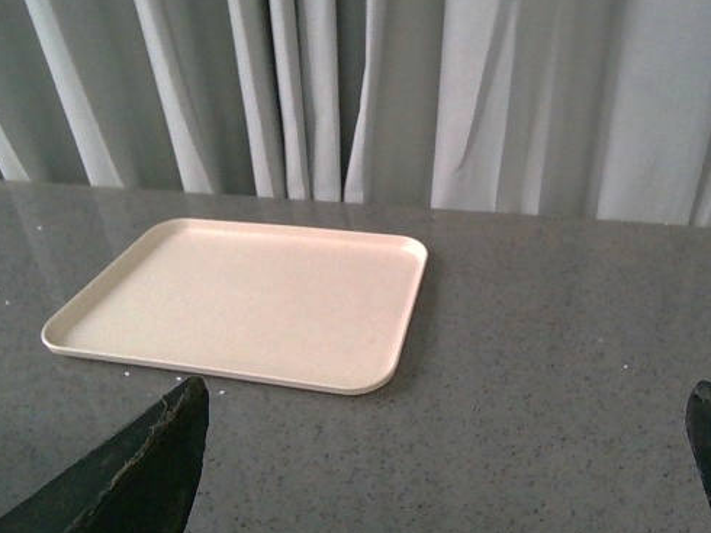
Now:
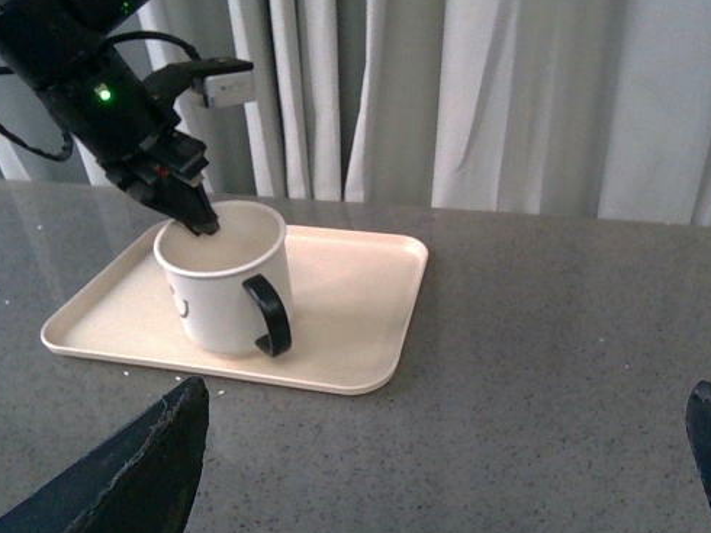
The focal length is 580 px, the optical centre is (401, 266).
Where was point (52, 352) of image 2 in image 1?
[53, 352]
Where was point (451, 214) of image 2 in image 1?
[451, 214]
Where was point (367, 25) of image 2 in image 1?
[367, 26]
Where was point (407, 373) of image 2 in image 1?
[406, 373]
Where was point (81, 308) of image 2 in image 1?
[82, 309]
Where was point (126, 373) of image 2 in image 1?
[127, 374]
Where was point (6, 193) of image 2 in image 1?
[6, 194]
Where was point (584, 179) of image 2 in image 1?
[582, 180]
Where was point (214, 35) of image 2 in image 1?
[213, 37]
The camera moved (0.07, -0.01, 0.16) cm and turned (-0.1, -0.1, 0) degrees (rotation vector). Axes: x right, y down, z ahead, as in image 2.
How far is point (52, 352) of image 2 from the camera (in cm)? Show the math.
Match in image 1: (53, 352)
Lens distortion: small
Corrected for the turn = (53, 352) rotated by (0.1, 0.1, 0) degrees = (54, 351)
Disparity in x = 54 - 52 = 2 px, too small to triangulate
Estimated depth: about 47.5 cm
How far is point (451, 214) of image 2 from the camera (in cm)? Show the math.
Match in image 1: (451, 214)
Lens distortion: small
Corrected for the turn = (451, 214) rotated by (0.1, 0.1, 0) degrees = (452, 213)
Disparity in x = 452 - 451 = 1 px, too small to triangulate
Estimated depth: about 67.2 cm
